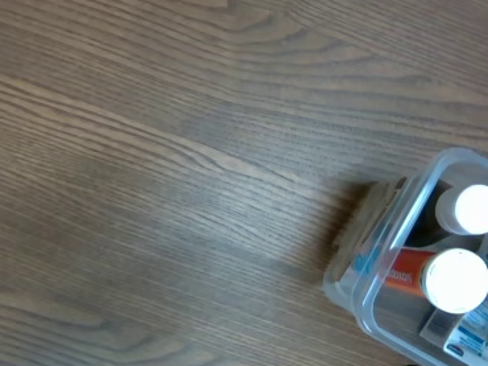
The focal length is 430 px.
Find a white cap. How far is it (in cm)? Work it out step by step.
Location: (455, 272)
Edge pixels: (455, 249), (455, 312)
Size in the image = 312 - 249 = 63 px
True size ~ 3.3 cm
Depth = focal length * true size / size in the image = 430 * 3.3 / 63 = 22.5 cm
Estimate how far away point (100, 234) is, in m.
0.350
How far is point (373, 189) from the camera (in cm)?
36.3
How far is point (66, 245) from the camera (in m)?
0.348
